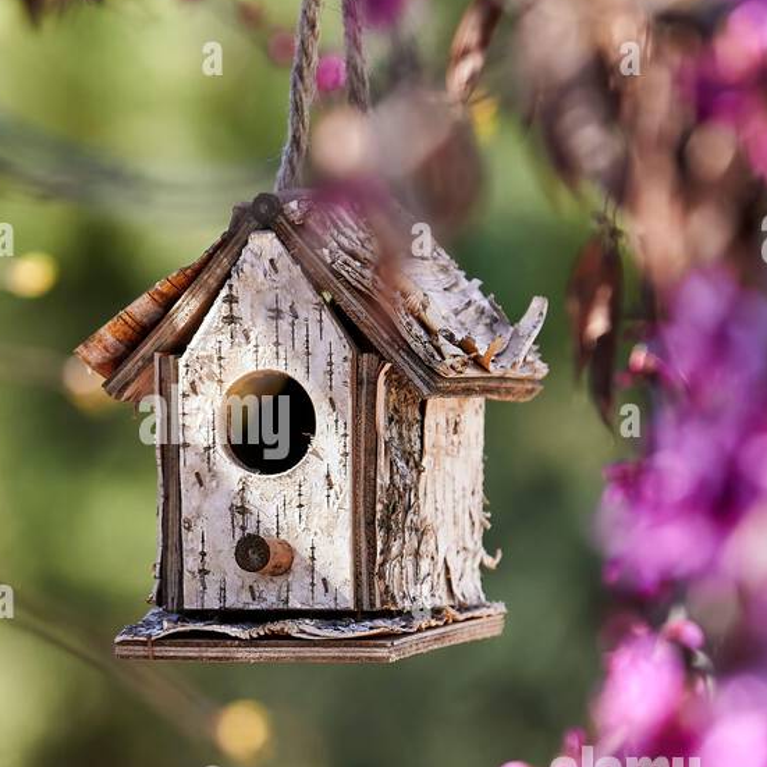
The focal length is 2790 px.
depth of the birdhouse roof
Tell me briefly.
Roughly 101.5 cm from the viewpoint.
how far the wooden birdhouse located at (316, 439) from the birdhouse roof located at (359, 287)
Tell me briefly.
Around 6.0 cm, point to point.
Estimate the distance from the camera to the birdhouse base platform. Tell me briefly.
Roughly 99.0 cm.
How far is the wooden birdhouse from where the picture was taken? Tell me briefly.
103.2 cm from the camera.
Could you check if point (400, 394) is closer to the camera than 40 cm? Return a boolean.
false
